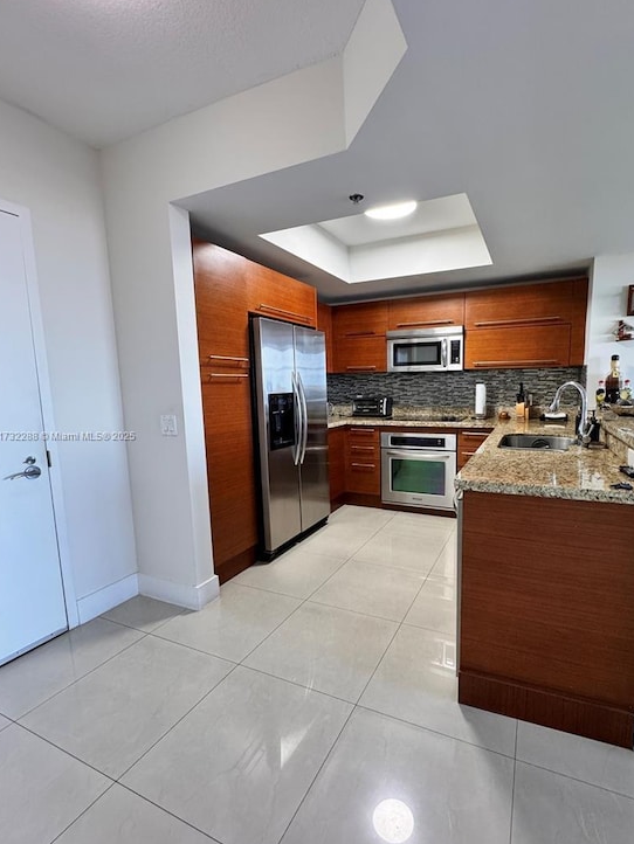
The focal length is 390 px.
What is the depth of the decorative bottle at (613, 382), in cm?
260.2
